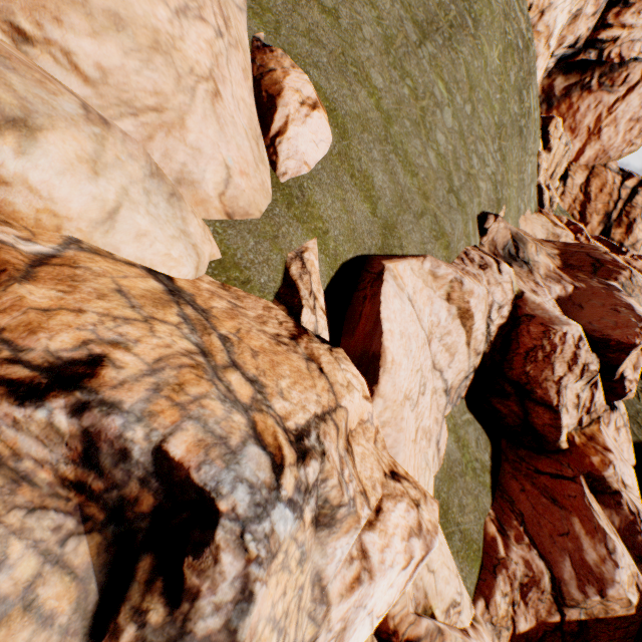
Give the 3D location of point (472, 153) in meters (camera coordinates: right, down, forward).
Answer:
(7.99, -8.78, 16.88)

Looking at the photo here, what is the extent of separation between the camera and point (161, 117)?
574cm

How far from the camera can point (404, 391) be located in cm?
888

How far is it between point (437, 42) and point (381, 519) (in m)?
20.4

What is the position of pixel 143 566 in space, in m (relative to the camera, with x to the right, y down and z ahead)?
(-1.33, 1.84, 2.41)

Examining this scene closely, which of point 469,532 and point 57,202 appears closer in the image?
point 57,202

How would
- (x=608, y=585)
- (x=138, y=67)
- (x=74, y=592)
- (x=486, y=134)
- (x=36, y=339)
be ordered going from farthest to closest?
(x=486, y=134), (x=608, y=585), (x=138, y=67), (x=36, y=339), (x=74, y=592)

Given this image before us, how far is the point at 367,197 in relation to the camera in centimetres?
1034

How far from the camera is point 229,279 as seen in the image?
6.57m

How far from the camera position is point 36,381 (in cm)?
239

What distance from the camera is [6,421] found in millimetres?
2295

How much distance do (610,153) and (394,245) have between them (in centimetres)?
6019

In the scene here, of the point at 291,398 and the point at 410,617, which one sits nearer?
the point at 291,398

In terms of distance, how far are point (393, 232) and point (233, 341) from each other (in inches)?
319

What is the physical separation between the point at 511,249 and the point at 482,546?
46.3 feet

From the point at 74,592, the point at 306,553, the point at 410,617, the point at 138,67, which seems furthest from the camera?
the point at 410,617

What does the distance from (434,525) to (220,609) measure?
13.6 feet

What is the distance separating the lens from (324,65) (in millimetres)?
10391

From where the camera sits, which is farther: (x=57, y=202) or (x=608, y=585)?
(x=608, y=585)

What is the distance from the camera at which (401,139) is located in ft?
40.3

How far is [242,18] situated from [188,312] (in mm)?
9380

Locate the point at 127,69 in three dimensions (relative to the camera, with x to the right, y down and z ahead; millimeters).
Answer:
(-3179, -4137, 5285)

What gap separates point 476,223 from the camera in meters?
16.5
